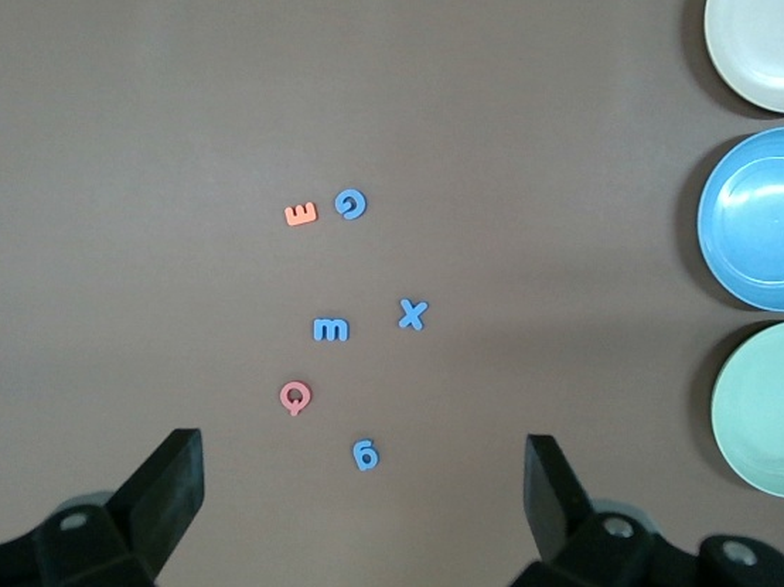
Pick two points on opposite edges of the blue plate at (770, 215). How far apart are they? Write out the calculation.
Physical span ≈ 19.4 cm
Opposite edges: (772, 129), (772, 310)
Apparent span = 310 − 129 = 181 px
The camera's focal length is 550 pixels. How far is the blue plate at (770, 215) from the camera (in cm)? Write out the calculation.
Distance from the camera = focal length × physical span ÷ apparent span = 550 × 19.4 ÷ 181 = 59.0 cm
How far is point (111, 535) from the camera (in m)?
0.106
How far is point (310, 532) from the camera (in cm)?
62.7
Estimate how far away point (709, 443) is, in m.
0.617
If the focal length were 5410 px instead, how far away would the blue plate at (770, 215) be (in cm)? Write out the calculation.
Distance from the camera = focal length × physical span ÷ apparent span = 5410 × 19.4 ÷ 181 = 579.9 cm
